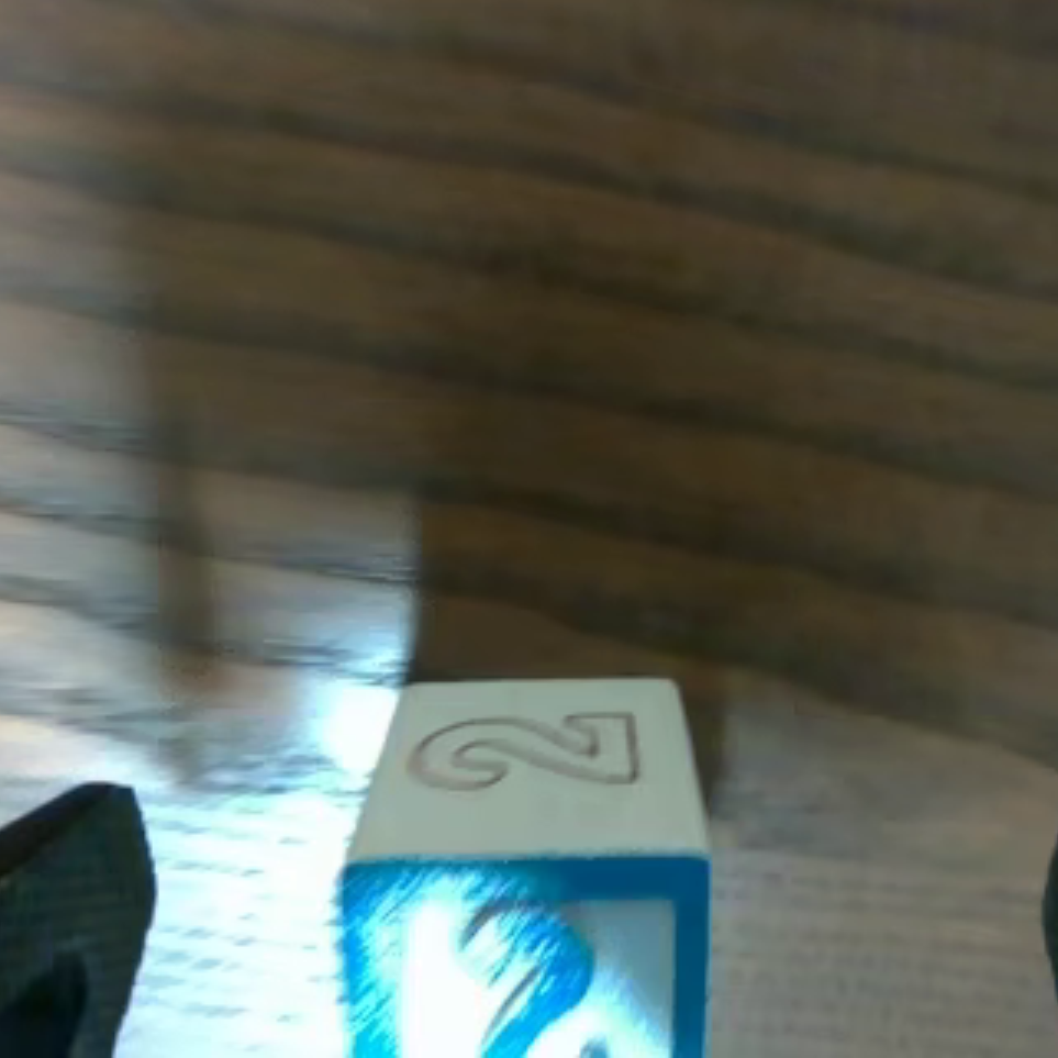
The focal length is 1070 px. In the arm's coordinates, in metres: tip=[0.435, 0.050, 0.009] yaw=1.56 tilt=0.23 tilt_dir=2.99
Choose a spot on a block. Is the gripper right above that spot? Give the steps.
Block: pixel (525, 888)
Going straight down, the gripper lands at: (579, 844)
Error right in the image ~ -0.004 m
Error up in the image ~ 0.005 m, ignoring height (the point only appears below the landing spot because of the viewpoint)
Image right, in the arm's axes = (cos(yaw), sin(yaw)) = (cos(1.56), sin(1.56)) = (0.011, 1.000)
Image up, in the arm's axes = (-sin(yaw), cos(yaw)) = (-1.000, 0.011)
Move = error right * image right + error up * image up = -0.004 * (0.011, 1.000) + 0.005 * (-1.000, 0.011) = (-0.005, -0.004) m
Goal = tip + move = (0.435, 0.050) + (-0.005, -0.004) = (0.430, 0.046) m
Length of the move = sqrt((-0.005)**2 + (-0.004)**2) = 0.006 m
Lined up (within 0.02 m)? 0.006 < 0.02, so yes
